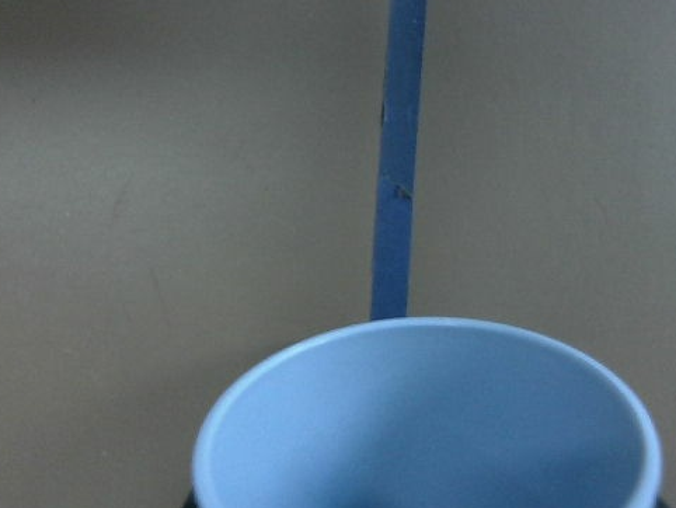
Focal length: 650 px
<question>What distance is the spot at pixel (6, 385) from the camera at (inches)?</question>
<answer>Approx. 6.9 inches</answer>
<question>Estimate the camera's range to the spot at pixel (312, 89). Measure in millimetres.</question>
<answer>Approx. 180 millimetres</answer>
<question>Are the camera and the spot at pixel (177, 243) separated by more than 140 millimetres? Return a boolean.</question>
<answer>True</answer>
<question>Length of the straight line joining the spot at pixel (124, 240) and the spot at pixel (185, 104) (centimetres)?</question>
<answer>Approx. 4.0 centimetres</answer>
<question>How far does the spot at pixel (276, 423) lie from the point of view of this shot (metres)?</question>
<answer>Approx. 0.151 metres</answer>
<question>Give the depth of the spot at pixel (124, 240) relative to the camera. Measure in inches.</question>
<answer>Approx. 6.9 inches</answer>
